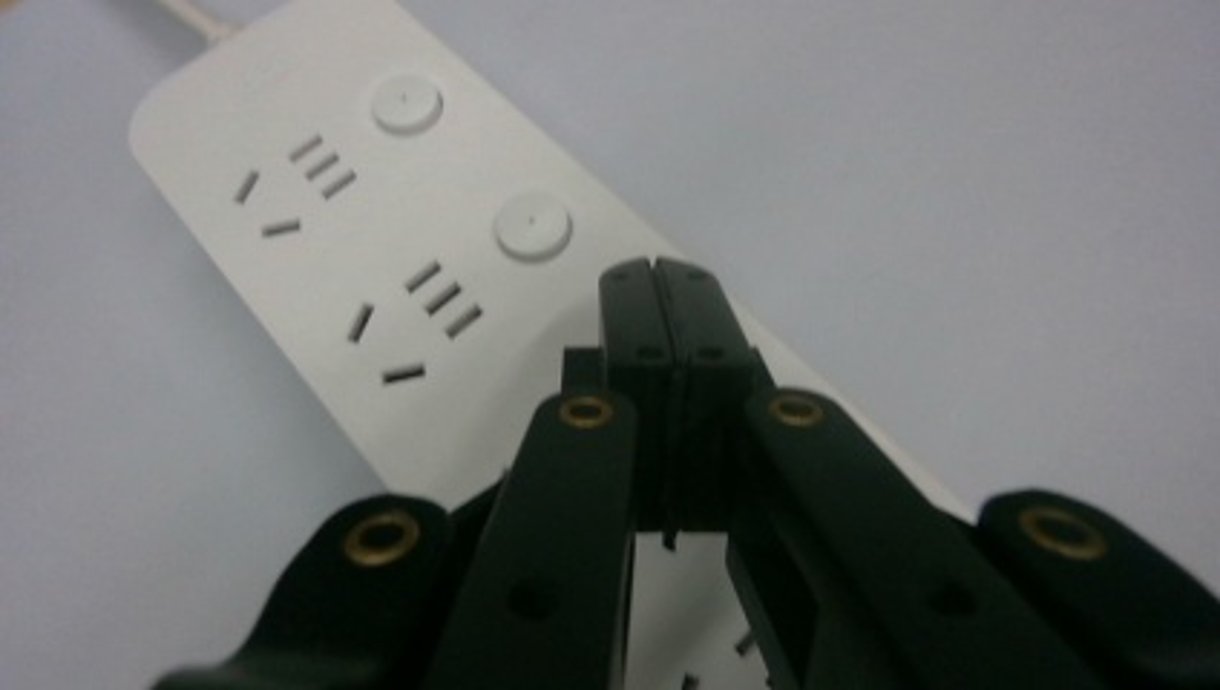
In standard image coordinates, is the x value of the power strip at pixel (410, 231) less than half the image width?
A. yes
B. no
Answer: A.
Would tapping the round button at pixel (410, 104) from the left move it closer to the middle of the image?
A. yes
B. no
Answer: A.
If a gradient fades the image to black at its bottom edge, which of the power strip at pixel (410, 231) or the round button at pixel (410, 104) would be dimmed more?
A. the power strip
B. the round button
Answer: A.
After turning this image 90 degrees to the right, is the round button at pixel (410, 104) in the bottom or top half?
A. bottom
B. top
Answer: B.
